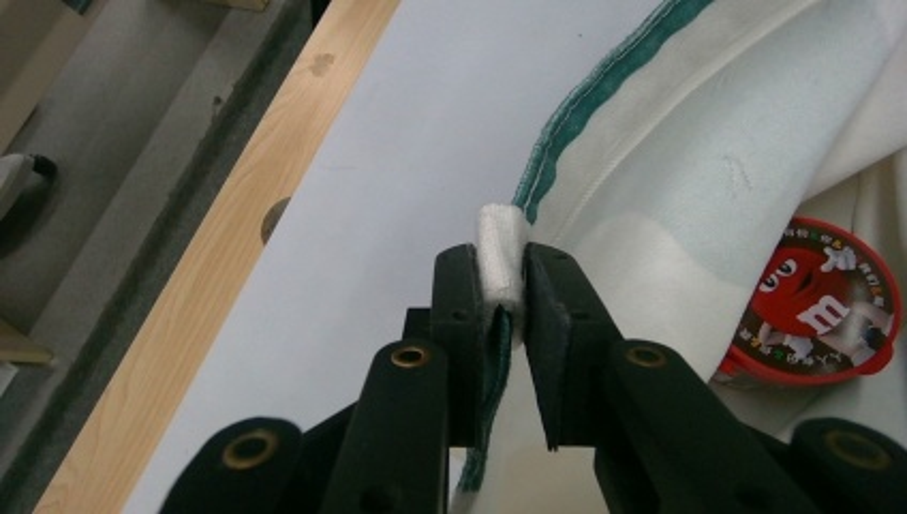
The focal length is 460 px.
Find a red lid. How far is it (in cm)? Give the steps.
Pixel: (820, 322)
Edges: (796, 385), (857, 241)
Apparent size = √((857 − 796)² + (385 − 241)²) = 156 px
Real size ≈ 6.0 cm
Depth = focal length × real size ÷ apparent size = 460 × 6.0 ÷ 156 = 17.7 cm
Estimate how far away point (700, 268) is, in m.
0.159
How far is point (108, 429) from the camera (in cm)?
35.9
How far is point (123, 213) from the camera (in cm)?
130.0
